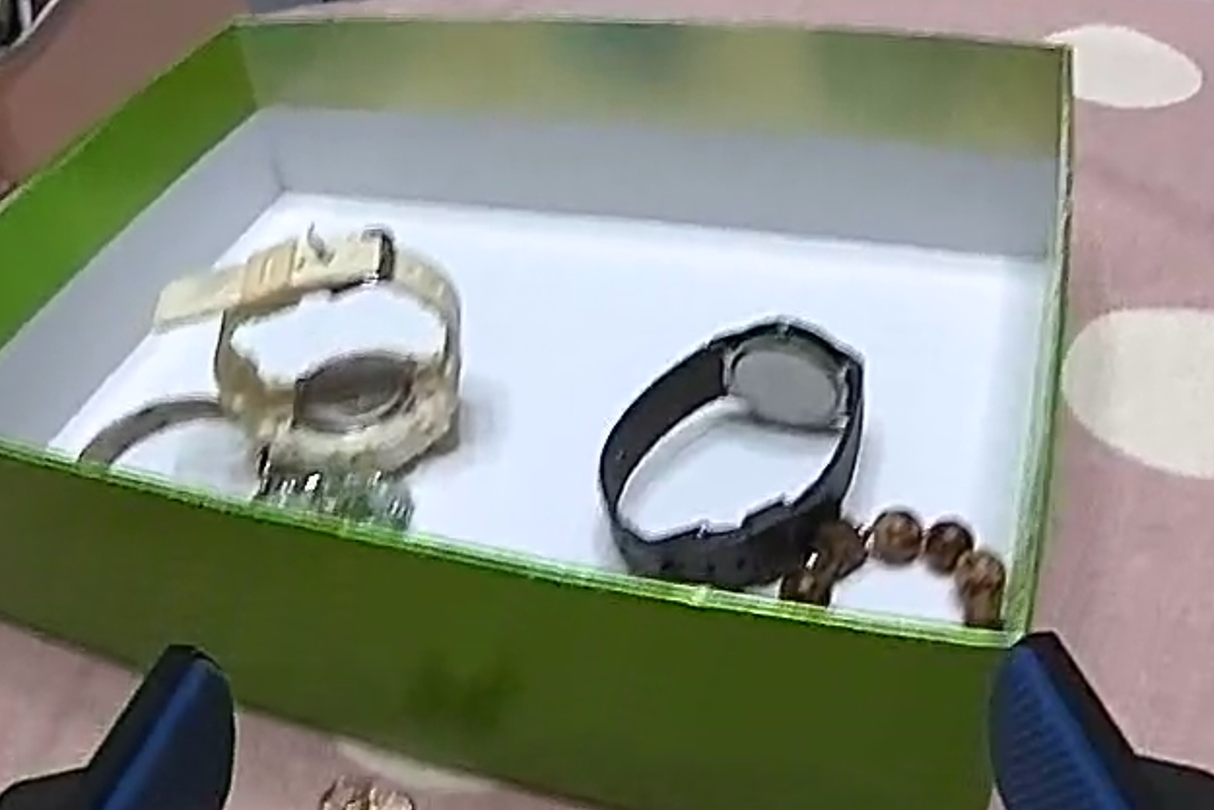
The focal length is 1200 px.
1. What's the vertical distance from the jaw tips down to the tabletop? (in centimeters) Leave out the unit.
10.0
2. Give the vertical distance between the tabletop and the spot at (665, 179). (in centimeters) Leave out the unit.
1.8
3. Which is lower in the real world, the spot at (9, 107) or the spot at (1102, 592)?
spot at (1102, 592)
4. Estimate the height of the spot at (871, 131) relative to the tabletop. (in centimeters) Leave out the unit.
4.0
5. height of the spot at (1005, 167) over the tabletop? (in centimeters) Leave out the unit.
3.2
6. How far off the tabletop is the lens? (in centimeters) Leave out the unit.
20.8
